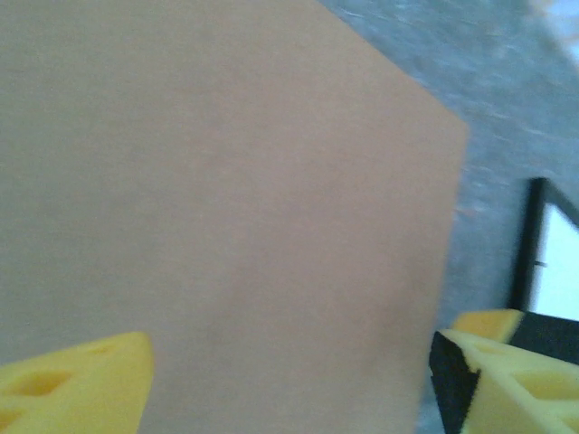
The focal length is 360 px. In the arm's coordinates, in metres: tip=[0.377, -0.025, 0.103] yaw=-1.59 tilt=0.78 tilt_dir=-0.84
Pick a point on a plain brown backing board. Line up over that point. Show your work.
Plain brown backing board: at (230, 181)
Where the gripper would land: (181, 300)
Offset right in the image ≈ 0.025 m
Offset up in the image ≈ 0.058 m
Image right, in the arm's axes = (cos(yaw), sin(yaw)) = (cos(-1.59), sin(-1.59)) = (-0.019, -1.000)
Image up, in the arm's axes = (-sin(yaw), cos(yaw)) = (1.000, -0.019)
Move = offset right × image right + offset up × image up = 0.025 × (-0.019, -1.000) + 0.058 × (1.000, -0.019) = (0.058, -0.026) m
New position = tip + move = (0.377, -0.025) + (0.058, -0.026) = (0.435, -0.051) m
Distance to move = √(0.058² + (-0.026)²) = 0.064 m
Lined up already (within 0.02 m)? 0.064 ≥ 0.02, so no
